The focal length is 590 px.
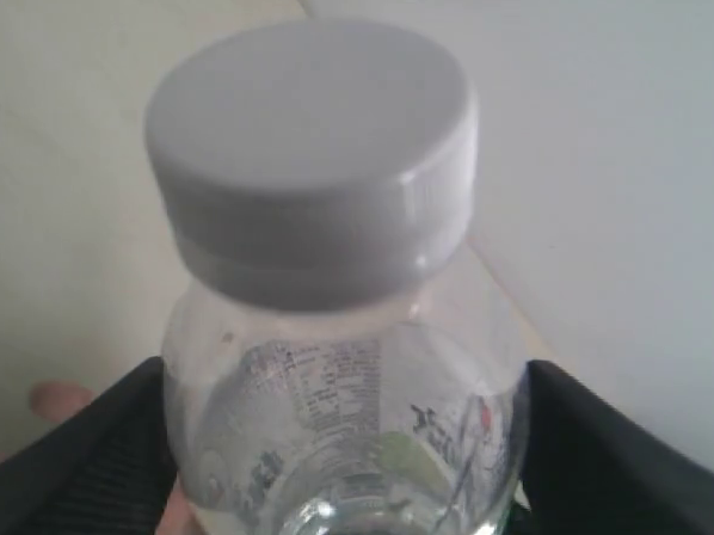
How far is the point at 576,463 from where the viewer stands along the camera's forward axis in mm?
95

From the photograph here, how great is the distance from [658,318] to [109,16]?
0.52 m

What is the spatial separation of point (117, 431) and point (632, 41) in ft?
1.12

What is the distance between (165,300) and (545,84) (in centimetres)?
27.8

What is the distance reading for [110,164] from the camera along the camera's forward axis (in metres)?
0.33

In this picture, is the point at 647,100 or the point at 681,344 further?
the point at 681,344

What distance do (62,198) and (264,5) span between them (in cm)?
19.5

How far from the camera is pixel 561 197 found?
0.48 m

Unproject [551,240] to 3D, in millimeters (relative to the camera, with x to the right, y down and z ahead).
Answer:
(175, -24, 535)

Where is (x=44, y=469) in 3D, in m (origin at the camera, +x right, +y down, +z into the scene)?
(-0.040, 0.026, 0.077)

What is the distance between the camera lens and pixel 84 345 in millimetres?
323

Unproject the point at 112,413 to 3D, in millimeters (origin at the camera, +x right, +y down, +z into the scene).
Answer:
(-38, 22, 92)

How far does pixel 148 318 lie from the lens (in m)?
0.35

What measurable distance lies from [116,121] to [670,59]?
0.31m

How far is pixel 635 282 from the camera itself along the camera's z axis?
527 mm

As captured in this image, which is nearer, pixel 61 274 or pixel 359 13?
pixel 61 274

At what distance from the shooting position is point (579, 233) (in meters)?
0.51

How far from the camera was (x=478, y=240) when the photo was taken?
0.59 m

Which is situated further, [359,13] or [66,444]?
[359,13]

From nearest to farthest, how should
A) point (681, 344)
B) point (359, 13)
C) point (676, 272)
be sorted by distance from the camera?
point (359, 13)
point (676, 272)
point (681, 344)

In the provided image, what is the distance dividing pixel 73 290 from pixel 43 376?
46 mm

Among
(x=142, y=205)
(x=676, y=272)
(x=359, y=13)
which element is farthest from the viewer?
(x=676, y=272)

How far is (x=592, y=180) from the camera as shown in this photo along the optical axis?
0.44m
